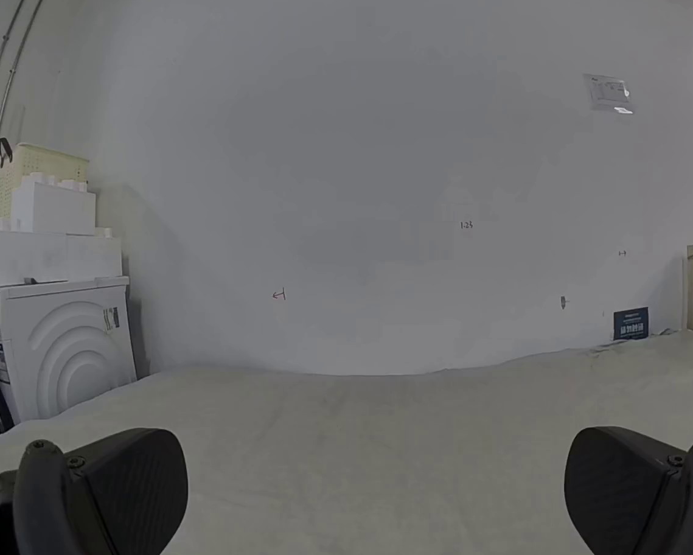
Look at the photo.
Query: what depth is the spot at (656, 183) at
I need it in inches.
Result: 36.9
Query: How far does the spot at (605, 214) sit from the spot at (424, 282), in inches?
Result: 28.1
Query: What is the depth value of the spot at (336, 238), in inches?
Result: 44.3
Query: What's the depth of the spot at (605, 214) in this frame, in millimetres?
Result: 986
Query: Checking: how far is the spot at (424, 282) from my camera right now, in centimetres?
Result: 109.0
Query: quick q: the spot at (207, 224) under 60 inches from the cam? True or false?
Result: true
